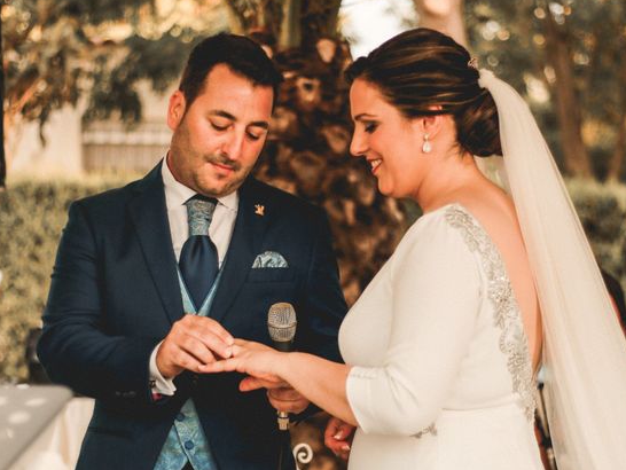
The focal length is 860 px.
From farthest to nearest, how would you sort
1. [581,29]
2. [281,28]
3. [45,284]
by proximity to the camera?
1. [581,29]
2. [45,284]
3. [281,28]

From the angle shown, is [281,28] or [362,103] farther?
[281,28]

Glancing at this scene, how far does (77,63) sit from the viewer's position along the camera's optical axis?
28.6 ft

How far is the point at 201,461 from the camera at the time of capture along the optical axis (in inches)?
88.9

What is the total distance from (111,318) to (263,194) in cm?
58

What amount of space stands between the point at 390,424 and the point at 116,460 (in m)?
0.78

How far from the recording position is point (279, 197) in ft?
8.42

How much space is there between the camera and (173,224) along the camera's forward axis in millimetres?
2465

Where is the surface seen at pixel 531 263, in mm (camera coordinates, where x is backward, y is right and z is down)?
(-2186, 556, 72)

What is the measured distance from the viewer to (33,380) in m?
5.38

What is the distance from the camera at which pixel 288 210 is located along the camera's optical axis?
2549 millimetres

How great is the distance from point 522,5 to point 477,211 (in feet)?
36.5

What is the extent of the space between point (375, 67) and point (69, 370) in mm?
1108

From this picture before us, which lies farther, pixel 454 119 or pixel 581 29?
pixel 581 29

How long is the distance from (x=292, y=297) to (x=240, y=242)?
22 centimetres

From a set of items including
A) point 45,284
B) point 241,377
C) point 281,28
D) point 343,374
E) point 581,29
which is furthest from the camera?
point 581,29

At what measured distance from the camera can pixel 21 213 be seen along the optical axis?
9462 millimetres

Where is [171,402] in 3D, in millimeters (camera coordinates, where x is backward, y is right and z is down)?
(-2269, -376, 446)

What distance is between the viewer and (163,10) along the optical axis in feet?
45.1

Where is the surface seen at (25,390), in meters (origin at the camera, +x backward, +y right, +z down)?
(-2.13, -0.72, 0.39)

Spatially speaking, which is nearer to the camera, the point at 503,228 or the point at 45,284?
the point at 503,228

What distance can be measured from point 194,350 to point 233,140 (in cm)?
64

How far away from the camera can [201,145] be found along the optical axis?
7.87ft
